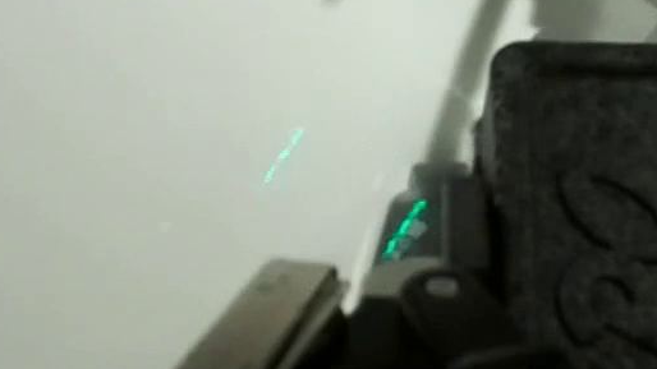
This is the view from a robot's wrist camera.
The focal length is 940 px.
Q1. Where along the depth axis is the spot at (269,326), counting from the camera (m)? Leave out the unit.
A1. 0.114

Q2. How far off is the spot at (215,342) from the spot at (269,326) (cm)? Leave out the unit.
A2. 0.6

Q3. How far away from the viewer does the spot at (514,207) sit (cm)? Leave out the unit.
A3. 15.2

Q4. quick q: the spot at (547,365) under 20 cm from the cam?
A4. Yes.

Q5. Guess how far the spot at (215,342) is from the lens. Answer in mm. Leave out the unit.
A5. 112

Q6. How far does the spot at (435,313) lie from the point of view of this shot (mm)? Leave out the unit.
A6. 117

